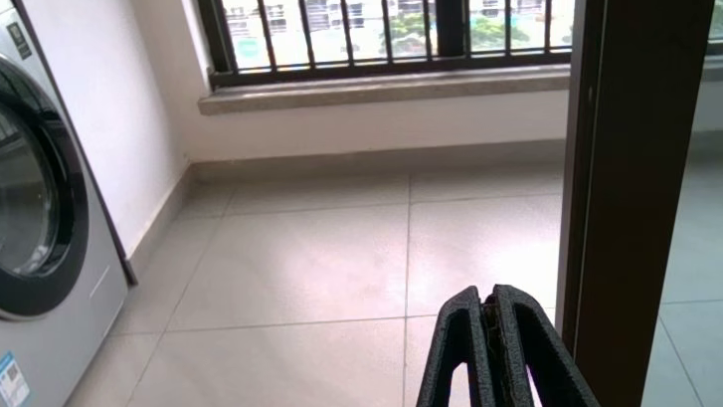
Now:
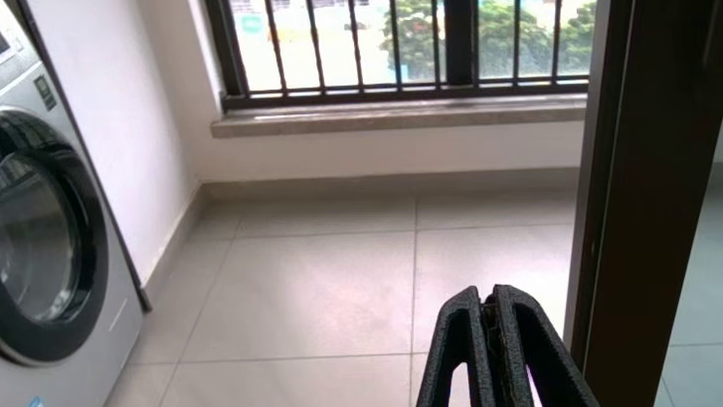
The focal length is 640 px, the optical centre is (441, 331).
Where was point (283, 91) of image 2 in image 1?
[272, 66]
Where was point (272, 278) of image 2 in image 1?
[262, 250]
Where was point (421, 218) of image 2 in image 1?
[414, 191]
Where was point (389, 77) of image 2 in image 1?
[379, 50]
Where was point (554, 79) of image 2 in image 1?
[547, 48]
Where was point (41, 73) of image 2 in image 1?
[15, 20]
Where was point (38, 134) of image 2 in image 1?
[6, 78]
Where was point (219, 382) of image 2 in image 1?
[205, 350]
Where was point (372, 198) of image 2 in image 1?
[364, 174]
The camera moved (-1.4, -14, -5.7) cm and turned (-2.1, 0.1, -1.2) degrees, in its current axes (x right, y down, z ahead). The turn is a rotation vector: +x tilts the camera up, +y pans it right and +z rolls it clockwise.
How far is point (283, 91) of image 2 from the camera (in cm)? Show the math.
In image 1: (272, 66)
Lens distortion: small
Corrected for the turn = (272, 66) rotated by (2.1, -0.1, 1.2) degrees = (274, 34)
Shift in y = 34 - 91 = -57 px
Pixels from centre = 34 - 331 = -297 px
Depth = (focal length × move down - pixels from centre × move ahead) / shift = (640 × (-14) - (-297) × (-5.7)) / (-57) = (-8960 - 1692.9) / (-57) = -10652.9 / (-57) = 186.9 cm
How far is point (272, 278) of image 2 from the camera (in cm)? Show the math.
In image 1: (262, 250)
Lens distortion: small
Corrected for the turn = (262, 250) rotated by (2.1, -0.1, 1.2) degrees = (262, 222)
Shift in y = 222 - 278 = -56 px
Pixels from centre = 222 - 331 = -109 px
Depth = (focal length × move down - pixels from centre × move ahead) / shift = (640 × (-14) - (-109) × (-5.7)) / (-56) = (-8960 - 621.3) / (-56) = -9581.3 / (-56) = 171.1 cm
